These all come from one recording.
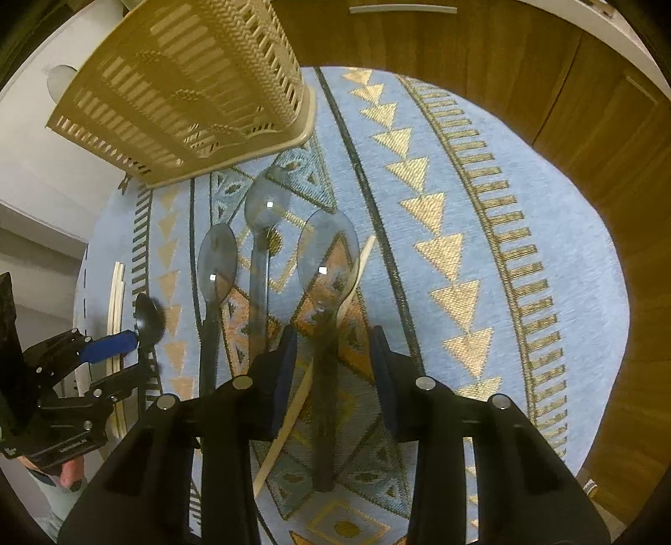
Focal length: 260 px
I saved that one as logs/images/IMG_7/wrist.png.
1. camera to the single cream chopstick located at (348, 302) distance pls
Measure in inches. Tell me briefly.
It's about 5.4 in away.
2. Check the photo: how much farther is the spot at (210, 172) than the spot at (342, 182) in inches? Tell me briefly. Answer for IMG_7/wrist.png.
The spot at (210, 172) is 1.2 in farther back.
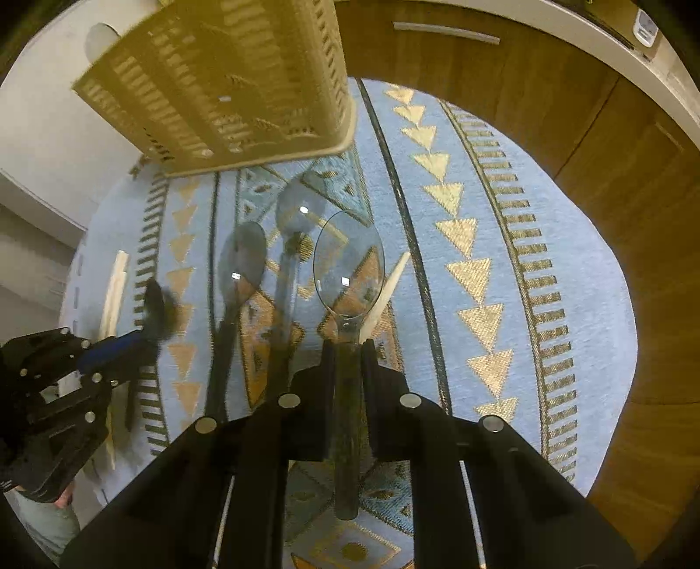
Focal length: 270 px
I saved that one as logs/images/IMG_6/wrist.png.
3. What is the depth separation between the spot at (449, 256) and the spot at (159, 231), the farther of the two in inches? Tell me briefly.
Approximately 1.5 in.
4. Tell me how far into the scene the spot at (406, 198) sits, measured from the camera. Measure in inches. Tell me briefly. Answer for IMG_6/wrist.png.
Looks like 6.2 in.
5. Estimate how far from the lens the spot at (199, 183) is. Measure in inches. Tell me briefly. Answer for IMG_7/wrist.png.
7.3 in, roughly.
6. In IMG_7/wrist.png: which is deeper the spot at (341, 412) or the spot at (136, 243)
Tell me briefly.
The spot at (136, 243) lies farther out.
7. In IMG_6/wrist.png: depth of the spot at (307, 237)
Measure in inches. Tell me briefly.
6.3 in or so.
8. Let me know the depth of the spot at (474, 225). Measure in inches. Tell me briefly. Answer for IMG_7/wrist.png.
5.1 in from the camera.
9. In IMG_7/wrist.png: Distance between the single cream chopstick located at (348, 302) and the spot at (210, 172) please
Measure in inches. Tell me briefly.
Approximately 6.0 in.
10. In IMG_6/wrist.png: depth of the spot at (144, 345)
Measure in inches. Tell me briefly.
5.5 in or so.
